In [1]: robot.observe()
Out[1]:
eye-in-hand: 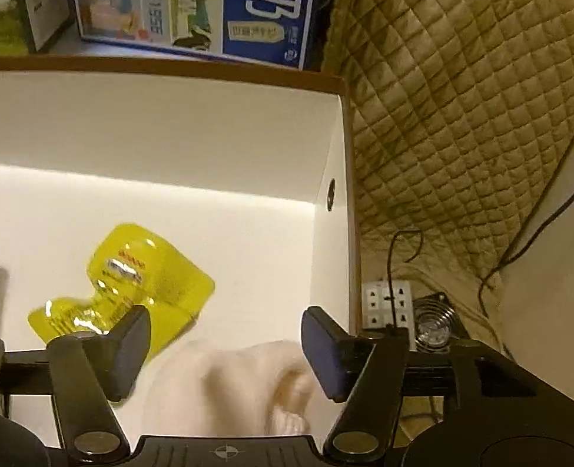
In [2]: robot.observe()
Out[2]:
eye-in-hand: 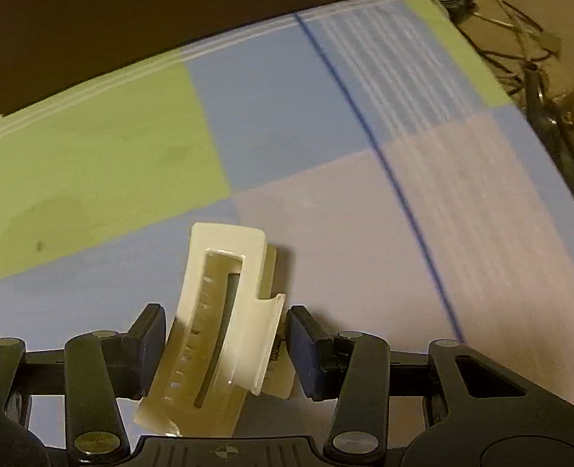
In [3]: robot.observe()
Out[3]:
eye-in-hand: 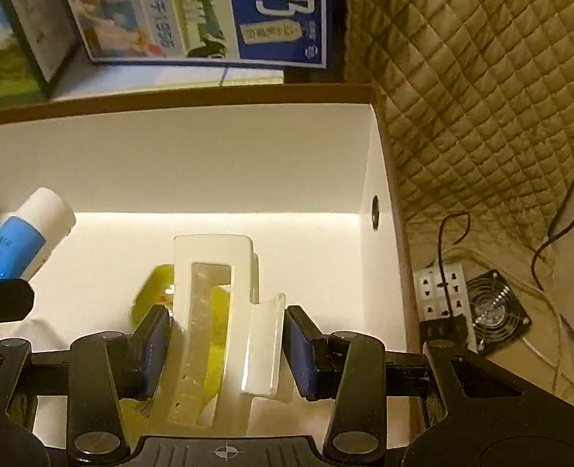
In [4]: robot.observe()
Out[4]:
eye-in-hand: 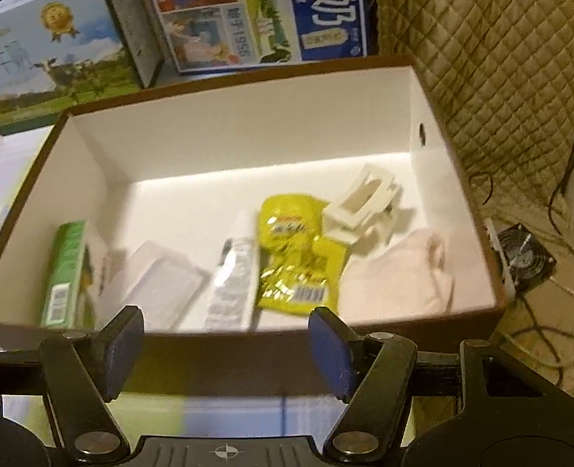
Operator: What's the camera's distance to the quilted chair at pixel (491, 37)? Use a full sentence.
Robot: Along the camera's viewing axis, the quilted chair at pixel (491, 37) is 56.7 cm out.
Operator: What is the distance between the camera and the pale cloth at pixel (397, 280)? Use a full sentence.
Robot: The camera sees the pale cloth at pixel (397, 280) at a depth of 30.1 cm.
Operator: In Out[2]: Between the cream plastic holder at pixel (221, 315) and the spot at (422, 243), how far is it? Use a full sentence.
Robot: The spot at (422, 243) and the cream plastic holder at pixel (221, 315) are 9.9 cm apart.
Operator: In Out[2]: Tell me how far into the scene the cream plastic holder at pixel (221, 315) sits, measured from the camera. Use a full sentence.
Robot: Looking through the camera, the cream plastic holder at pixel (221, 315) is about 14.8 cm away.
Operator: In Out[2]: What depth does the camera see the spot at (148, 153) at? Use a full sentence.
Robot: The camera sees the spot at (148, 153) at a depth of 22.2 cm.
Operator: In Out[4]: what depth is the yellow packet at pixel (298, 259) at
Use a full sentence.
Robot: The distance between the camera and the yellow packet at pixel (298, 259) comes out to 36.6 cm.
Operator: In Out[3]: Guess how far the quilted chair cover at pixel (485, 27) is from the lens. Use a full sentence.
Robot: The distance between the camera and the quilted chair cover at pixel (485, 27) comes out to 42.2 cm.
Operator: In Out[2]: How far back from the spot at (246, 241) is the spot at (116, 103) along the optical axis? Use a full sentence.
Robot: Relative to the spot at (246, 241), the spot at (116, 103) is further back by 8.4 cm.
